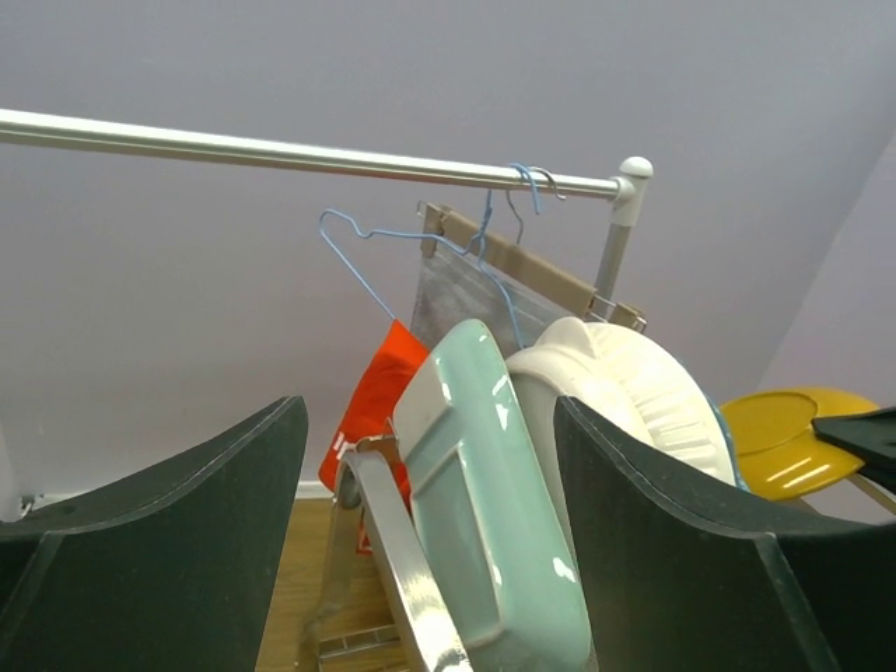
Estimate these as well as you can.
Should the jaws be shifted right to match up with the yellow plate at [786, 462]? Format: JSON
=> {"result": true}
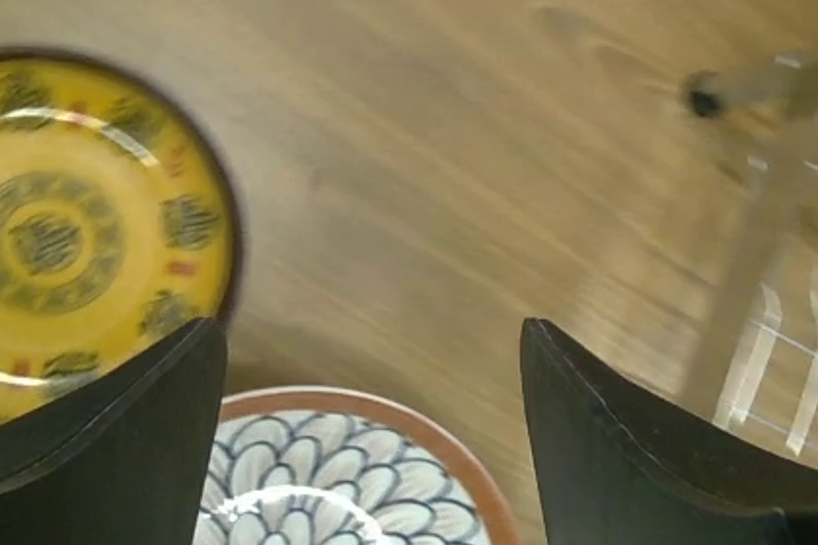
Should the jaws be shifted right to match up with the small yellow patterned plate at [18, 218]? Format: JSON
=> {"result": false}
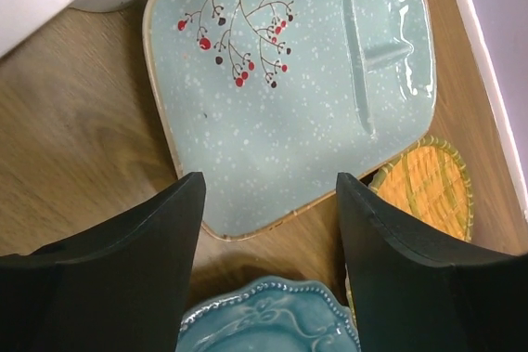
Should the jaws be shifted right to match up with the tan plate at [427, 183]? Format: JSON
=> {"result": true}
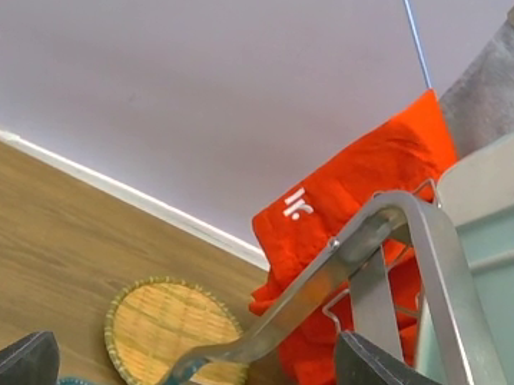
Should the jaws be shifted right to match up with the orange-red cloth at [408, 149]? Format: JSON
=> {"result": true}
